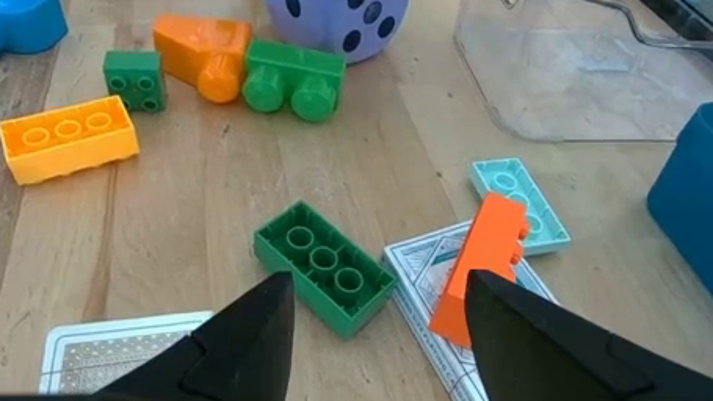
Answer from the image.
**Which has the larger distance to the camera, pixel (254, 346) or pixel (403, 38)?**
pixel (403, 38)

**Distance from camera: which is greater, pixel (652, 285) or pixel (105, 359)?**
pixel (652, 285)

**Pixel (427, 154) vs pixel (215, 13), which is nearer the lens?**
pixel (427, 154)

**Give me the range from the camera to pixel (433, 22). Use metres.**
approximately 0.44 metres

